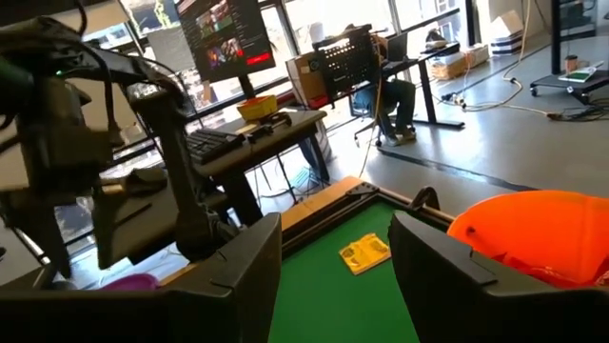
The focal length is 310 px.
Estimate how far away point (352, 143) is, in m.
3.645
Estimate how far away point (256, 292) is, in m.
0.069
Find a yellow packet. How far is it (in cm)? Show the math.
Pixel: (366, 252)
Edges: (345, 263), (384, 243)
Apparent size = √((384 - 345)² + (263 - 243)²) = 44 px
Actual size ≈ 8.1 cm
Depth = focal length × actual size / apparent size = 310 × 8.1 / 44 = 57.1 cm
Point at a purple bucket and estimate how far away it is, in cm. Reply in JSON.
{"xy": [138, 281], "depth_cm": 49.2}
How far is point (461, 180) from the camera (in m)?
2.240
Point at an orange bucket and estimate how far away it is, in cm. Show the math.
Pixel: (540, 227)
Edges: (522, 261), (543, 190)
Apparent size = √((543 - 522)² + (261 - 190)²) = 74 px
Actual size ≈ 9.1 cm
Depth = focal length × actual size / apparent size = 310 × 9.1 / 74 = 38.1 cm
